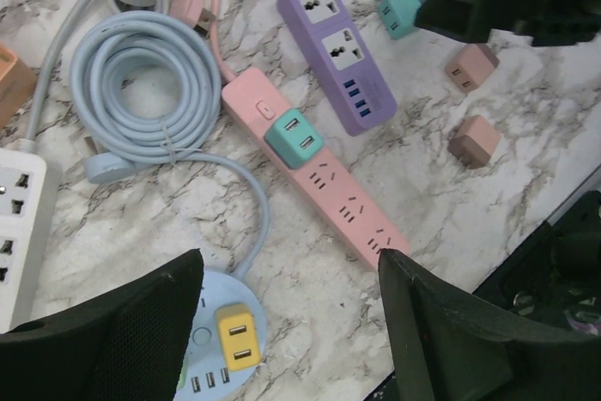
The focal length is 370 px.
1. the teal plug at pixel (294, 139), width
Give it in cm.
4 cm
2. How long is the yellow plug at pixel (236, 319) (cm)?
5 cm
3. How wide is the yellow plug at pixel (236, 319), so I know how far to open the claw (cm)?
3 cm
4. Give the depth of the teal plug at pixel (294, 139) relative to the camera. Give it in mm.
290 mm
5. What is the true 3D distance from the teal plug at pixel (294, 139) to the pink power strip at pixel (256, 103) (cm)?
7 cm
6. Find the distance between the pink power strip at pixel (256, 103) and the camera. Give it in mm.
330 mm
